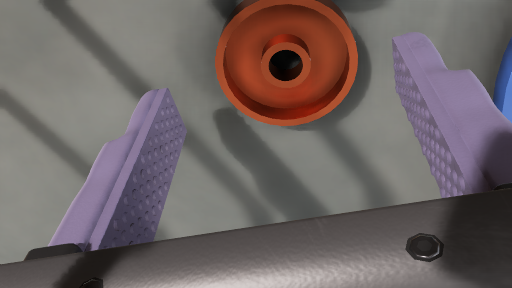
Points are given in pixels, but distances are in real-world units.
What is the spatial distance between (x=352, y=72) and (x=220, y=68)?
0.165 feet

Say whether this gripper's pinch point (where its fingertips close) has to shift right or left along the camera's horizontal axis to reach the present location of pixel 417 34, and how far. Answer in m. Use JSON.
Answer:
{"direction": "right", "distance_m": 0.041}

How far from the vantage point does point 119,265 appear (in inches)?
2.75

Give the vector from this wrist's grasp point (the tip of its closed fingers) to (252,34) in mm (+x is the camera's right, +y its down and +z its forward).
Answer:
(-10, -22, 15)

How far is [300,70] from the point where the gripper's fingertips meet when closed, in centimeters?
2.0

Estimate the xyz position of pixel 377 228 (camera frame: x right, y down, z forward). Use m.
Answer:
(0.018, 0.012, 0.062)

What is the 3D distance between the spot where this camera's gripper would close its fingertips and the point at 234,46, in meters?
0.031

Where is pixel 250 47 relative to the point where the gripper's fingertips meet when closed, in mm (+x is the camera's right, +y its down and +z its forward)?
(-11, -18, 18)

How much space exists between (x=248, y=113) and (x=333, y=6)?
0.053 metres

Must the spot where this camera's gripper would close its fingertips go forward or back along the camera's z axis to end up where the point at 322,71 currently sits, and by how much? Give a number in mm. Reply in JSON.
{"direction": "forward", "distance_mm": 22}

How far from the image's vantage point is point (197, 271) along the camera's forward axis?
6.4cm

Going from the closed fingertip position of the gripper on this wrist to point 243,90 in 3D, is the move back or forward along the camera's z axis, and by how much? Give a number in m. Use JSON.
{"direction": "forward", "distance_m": 0.029}

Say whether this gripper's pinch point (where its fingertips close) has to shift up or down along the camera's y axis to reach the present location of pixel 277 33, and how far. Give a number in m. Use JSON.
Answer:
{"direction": "up", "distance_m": 0.023}

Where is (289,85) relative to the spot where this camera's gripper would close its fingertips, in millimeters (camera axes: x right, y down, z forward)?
(5, -3, 18)

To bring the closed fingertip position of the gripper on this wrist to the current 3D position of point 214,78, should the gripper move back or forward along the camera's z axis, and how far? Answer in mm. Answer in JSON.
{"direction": "forward", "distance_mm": 30}

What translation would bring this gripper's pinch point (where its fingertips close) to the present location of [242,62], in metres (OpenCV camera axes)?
(-0.014, -0.013, 0.022)

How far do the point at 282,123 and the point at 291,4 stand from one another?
48mm

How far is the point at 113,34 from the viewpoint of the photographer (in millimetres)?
172

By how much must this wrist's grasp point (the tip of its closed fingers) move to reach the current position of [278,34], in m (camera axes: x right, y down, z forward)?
(0.000, -0.022, 0.014)

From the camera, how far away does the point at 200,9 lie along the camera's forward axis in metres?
0.164
